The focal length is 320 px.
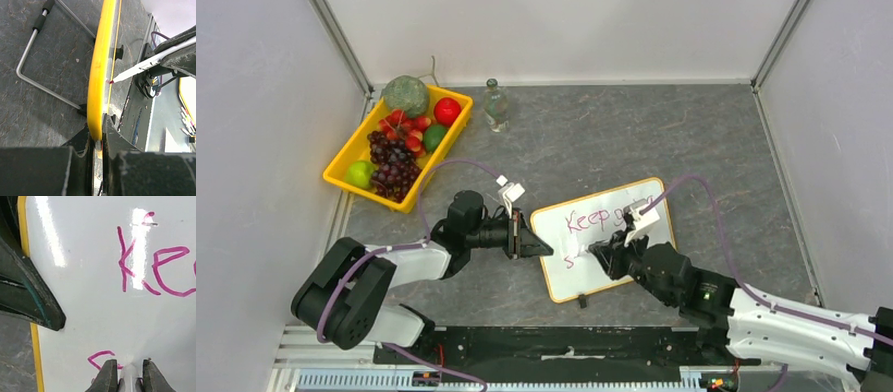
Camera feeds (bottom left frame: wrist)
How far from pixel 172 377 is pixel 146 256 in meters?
0.08

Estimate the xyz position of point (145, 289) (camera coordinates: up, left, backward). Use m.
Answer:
(0.002, -0.029, -0.191)

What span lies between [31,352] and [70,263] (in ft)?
0.54

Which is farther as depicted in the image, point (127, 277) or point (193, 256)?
point (127, 277)

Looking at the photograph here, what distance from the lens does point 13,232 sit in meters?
0.24

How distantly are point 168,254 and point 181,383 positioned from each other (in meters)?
0.08

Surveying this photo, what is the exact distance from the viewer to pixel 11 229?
0.23 m

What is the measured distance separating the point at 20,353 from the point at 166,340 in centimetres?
20.7

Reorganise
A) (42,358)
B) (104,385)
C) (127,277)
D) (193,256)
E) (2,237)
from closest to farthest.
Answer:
(104,385)
(193,256)
(127,277)
(2,237)
(42,358)

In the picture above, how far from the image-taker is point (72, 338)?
0.751ft

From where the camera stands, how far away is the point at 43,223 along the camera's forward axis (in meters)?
0.22

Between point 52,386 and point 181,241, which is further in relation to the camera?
point 52,386

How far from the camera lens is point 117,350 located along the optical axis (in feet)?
0.69

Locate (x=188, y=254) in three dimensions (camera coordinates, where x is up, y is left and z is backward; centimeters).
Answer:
(2.1, -5.0, -17.3)

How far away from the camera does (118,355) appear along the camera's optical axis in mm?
211

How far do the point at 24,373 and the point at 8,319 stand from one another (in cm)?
7.3

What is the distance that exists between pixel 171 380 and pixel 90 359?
0.198 feet

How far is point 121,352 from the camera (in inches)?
8.26

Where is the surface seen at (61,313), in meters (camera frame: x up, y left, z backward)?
(-0.014, 0.025, -0.226)

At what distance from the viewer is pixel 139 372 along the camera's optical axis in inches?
8.03

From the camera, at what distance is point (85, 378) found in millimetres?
231

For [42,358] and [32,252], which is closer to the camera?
[32,252]

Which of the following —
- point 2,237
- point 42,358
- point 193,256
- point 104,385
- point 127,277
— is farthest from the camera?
point 42,358
